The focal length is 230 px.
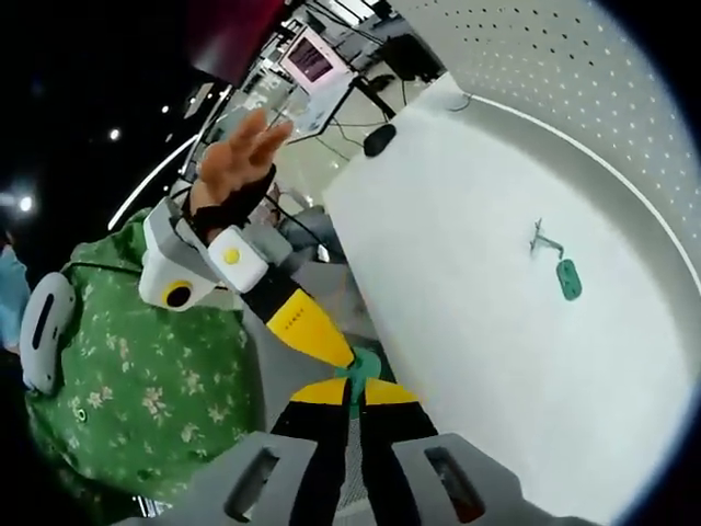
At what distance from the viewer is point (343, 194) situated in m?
0.53

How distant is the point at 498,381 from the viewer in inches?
7.74

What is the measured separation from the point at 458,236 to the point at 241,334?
12.91 inches

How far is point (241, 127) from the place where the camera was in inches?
4.28

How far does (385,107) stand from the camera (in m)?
0.73

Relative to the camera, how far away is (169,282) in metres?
0.12

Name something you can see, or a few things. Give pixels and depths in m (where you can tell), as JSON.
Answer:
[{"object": "small green mounting plate", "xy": [360, 367], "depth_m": 0.122}, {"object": "white pegboard", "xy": [570, 88]}, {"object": "table", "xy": [460, 274], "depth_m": 0.275}]

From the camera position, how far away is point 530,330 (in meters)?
0.19

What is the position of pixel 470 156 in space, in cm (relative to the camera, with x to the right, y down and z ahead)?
(19.0, -18.8, 31.1)

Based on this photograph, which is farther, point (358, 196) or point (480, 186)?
point (358, 196)

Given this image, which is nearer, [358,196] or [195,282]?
[195,282]

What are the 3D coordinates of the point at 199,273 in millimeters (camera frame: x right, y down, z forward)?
(-117, 2, 148)

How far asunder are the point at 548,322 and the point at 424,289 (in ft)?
0.57

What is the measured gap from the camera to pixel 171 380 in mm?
161

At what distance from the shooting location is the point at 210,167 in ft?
0.37

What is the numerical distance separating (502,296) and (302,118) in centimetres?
87.2

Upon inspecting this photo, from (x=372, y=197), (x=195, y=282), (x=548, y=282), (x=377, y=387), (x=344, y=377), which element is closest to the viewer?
(x=377, y=387)

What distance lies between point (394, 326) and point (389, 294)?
0.166ft
